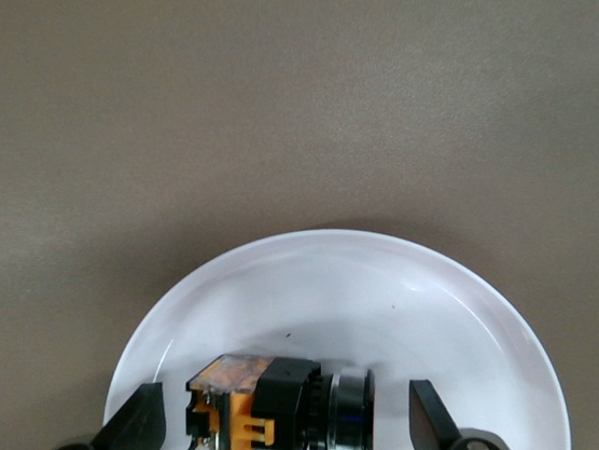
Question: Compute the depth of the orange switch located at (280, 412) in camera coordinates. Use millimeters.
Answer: ~144 mm

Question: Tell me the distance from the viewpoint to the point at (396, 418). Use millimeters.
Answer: ~174 mm

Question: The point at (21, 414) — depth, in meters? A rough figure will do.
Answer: ~0.19 m

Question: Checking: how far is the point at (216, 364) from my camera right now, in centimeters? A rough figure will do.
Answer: ~17 cm

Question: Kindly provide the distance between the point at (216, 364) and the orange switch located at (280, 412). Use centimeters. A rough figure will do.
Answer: ~4 cm

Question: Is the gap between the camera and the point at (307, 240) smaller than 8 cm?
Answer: Nope

